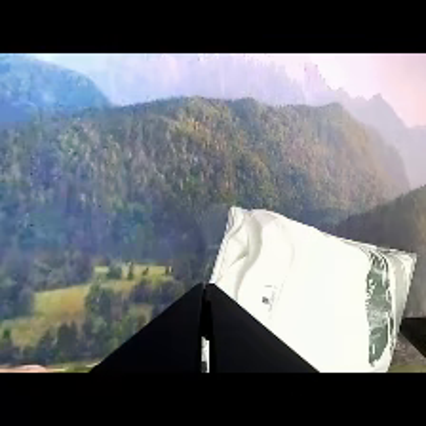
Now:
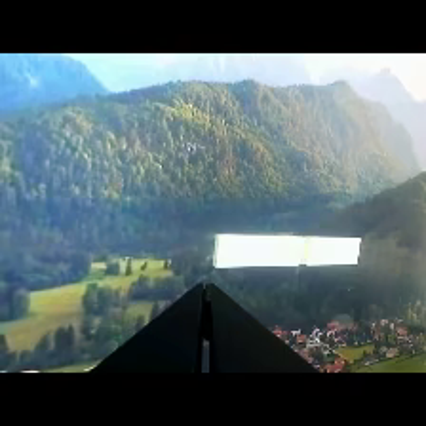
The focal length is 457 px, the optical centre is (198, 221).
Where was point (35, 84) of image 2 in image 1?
[47, 95]
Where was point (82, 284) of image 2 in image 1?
[85, 286]
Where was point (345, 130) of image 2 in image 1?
[339, 149]
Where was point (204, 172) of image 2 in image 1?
[205, 183]
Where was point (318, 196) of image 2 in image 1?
[314, 211]
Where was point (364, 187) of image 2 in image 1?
[357, 204]
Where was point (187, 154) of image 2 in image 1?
[189, 166]
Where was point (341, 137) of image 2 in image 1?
[335, 156]
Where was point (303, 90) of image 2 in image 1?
[299, 110]
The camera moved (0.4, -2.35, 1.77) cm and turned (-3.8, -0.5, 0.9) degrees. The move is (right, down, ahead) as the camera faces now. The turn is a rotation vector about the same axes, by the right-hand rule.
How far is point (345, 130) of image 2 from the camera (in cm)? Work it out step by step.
In image 1: (339, 149)
Lens distortion: small
Without the rotation = (339, 149) rotated by (3.8, 0.5, -0.9) degrees = (344, 115)
Shift in y = 115 - 130 = -15 px
Pixels from centre = 115 - 221 = -106 px
Depth = (focal length × move down - pixels from centre × move ahead) / shift = (457 × (-2.35) - (-106) × 1.77) / (-15) = (-1073.95 - (-187.62)) / (-15) = -886.33 / (-15) = 59.1 cm
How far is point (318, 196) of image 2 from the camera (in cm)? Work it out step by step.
In image 1: (314, 211)
Lens distortion: small
Without the rotation = (314, 211) rotated by (3.8, 0.5, -0.9) degrees = (318, 179)
Shift in y = 179 - 196 = -17 px
Pixels from centre = 179 - 221 = -42 px
Depth = (focal length × move down - pixels from centre × move ahead) / shift = (457 × (-2.35) - (-42) × 1.77) / (-17) = (-1073.95 - (-74.34)) / (-17) = -999.61 / (-17) = 58.8 cm
